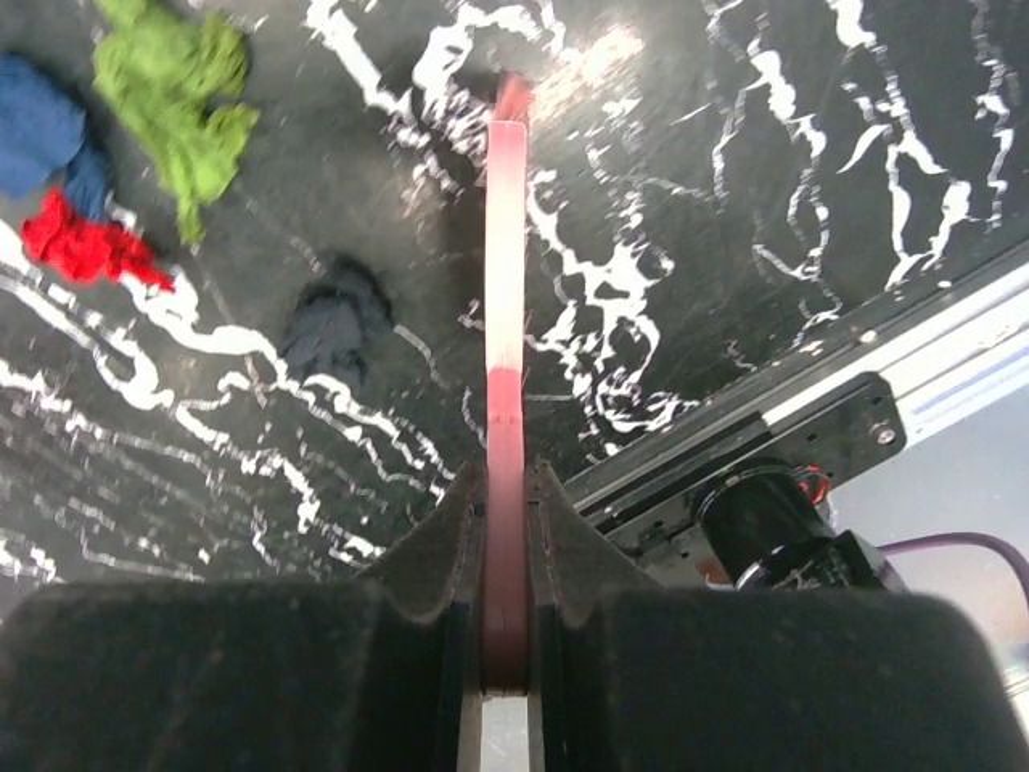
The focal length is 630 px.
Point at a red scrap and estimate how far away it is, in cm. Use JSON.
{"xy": [87, 250], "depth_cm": 21.6}
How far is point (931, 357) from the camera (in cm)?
35.1
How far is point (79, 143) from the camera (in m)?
0.198
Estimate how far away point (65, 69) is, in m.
0.200
